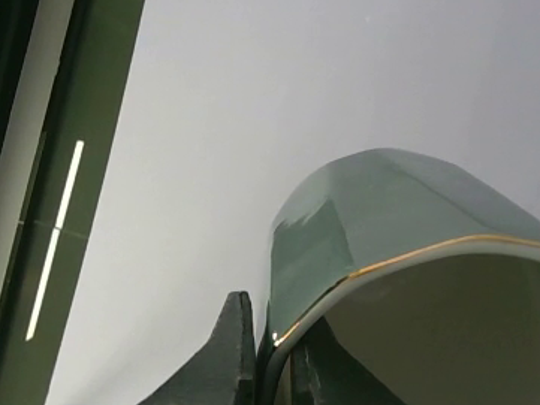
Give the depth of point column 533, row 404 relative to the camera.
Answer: around 156 mm
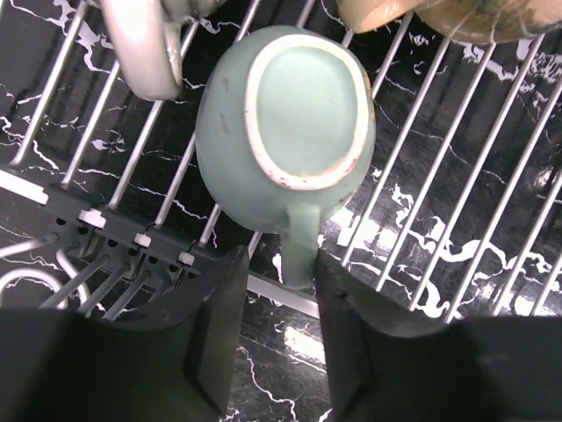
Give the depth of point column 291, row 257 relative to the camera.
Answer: around 135 mm
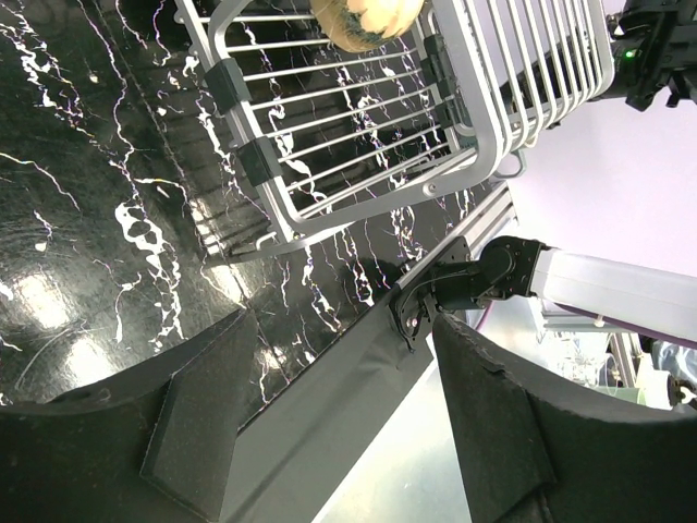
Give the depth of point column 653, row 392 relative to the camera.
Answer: around 1177 mm
